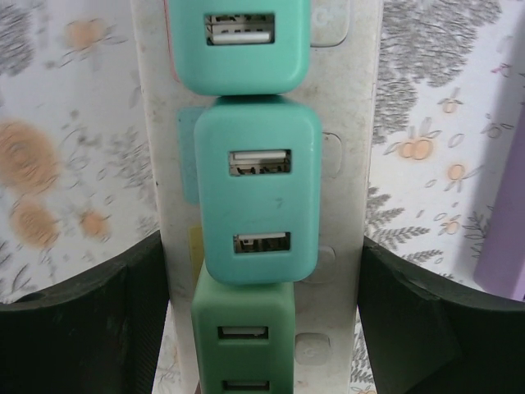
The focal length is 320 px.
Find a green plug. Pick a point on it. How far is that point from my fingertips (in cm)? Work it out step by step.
Where the fingertips would meet: at (262, 238), depth ≈ 14.9 cm
Green plug: at (244, 349), depth ≈ 8.3 cm
Ahead = object depth - fingertip depth = 8.3 - 14.9 = -6.6 cm
Right of the fingertips ≈ -0.5 cm
Down from the fingertips ≈ 2.0 cm
Distance = sqrt(ahead^2 + right^2 + down^2) = sqrt((-6.6)^2 + (-0.5)^2 + 2.0^2) = 6.9 cm
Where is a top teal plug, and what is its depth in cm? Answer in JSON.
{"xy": [238, 45], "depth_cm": 6.4}
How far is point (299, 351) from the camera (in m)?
0.14
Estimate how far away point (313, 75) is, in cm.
10.2
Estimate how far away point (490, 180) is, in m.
0.18
